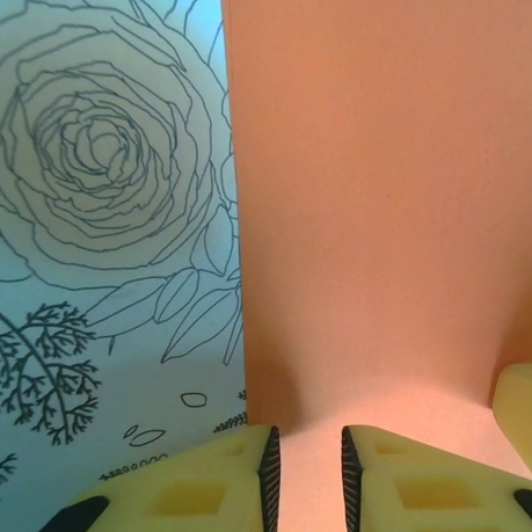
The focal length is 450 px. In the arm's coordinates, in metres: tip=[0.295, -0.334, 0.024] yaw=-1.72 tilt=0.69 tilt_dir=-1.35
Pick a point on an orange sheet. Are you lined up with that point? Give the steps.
Orange sheet: pixel (418, 138)
Where the gripper would land if it went straight down: (292, 430)
Error right in the image ≈ 0.030 m
Error up in the image ≈ 0.062 m
Image right, in the arm's axes = (cos(yaw), sin(yaw)) = (cos(-1.72), sin(-1.72)) = (-0.149, -0.989)
Image up, in the arm's axes = (-sin(yaw), cos(yaw)) = (0.989, -0.149)
Move = error right × image right + error up × image up = 0.030 × (-0.149, -0.989) + 0.062 × (0.989, -0.149) = (0.057, -0.039) m
New position = tip + move = (0.295, -0.334) + (0.057, -0.039) = (0.352, -0.373) m
Distance to move = √(0.057² + (-0.039)²) = 0.069 m
Lined up (within 0.02 m)? 0.069 ≥ 0.02, so no
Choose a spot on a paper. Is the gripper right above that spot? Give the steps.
Paper: pixel (86, 298)
Where the gripper would land if it went straight down: (292, 430)
Error right in the image ≈ -0.038 m
Error up in the image ≈ 0.037 m
Image right, in the arm's axes = (cos(yaw), sin(yaw)) = (cos(-1.72), sin(-1.72)) = (-0.149, -0.989)
Image up, in the arm's axes = (-sin(yaw), cos(yaw)) = (0.989, -0.149)
Move = error right × image right + error up × image up = -0.038 × (-0.149, -0.989) + 0.037 × (0.989, -0.149) = (0.042, 0.032) m
New position = tip + move = (0.295, -0.334) + (0.042, 0.032) = (0.337, -0.302) m
Distance to move = √(0.042² + 0.032²) = 0.053 m
Lined up (within 0.02 m)? 0.053 ≥ 0.02, so no
